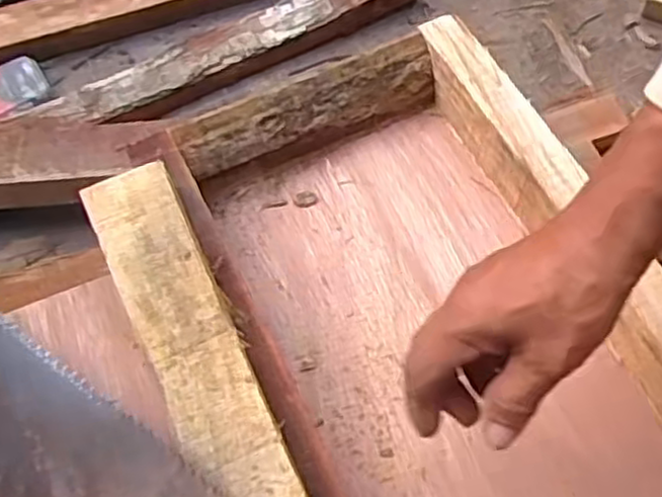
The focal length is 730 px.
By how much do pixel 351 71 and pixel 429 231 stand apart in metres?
0.144

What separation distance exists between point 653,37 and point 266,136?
0.503 meters

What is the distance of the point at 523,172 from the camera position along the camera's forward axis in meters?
0.554

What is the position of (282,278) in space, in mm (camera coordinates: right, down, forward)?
(-37, 23, 566)

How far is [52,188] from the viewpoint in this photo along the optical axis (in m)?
0.669

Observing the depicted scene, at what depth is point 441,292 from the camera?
56.1 cm

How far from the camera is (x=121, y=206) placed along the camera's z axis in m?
0.488

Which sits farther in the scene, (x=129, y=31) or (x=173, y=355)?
(x=129, y=31)

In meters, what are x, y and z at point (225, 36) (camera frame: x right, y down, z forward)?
(-0.114, -0.228, 0.790)

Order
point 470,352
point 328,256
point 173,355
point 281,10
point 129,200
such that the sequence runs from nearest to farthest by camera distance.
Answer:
point 470,352 < point 173,355 < point 129,200 < point 328,256 < point 281,10

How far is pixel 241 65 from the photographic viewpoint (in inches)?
31.09

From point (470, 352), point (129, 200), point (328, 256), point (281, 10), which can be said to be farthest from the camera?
point (281, 10)

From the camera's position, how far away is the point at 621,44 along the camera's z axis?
828 millimetres

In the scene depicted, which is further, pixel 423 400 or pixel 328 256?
pixel 328 256

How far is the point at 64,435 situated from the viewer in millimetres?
421

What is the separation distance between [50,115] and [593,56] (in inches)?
23.29

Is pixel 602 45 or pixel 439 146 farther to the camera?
pixel 602 45

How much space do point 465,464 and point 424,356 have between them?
164 mm

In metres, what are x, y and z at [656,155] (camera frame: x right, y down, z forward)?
(0.140, -0.040, 0.314)

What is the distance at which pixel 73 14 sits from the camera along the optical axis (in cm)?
81.5

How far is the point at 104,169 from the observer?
26.25 inches

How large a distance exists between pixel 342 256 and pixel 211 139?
0.137m

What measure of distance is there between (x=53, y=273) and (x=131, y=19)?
330mm
